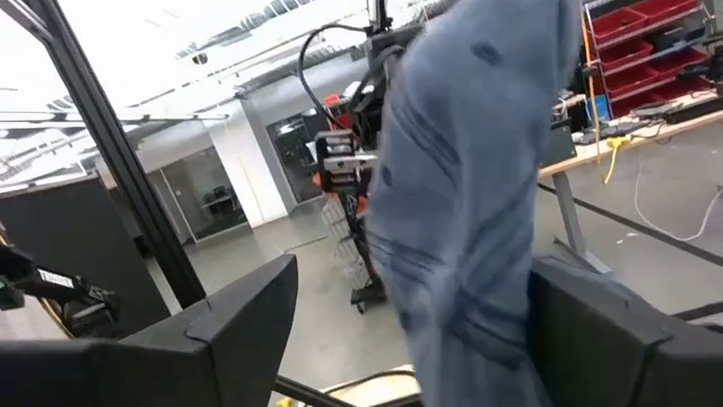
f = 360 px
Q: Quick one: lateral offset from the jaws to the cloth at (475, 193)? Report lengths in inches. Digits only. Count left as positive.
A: -0.6
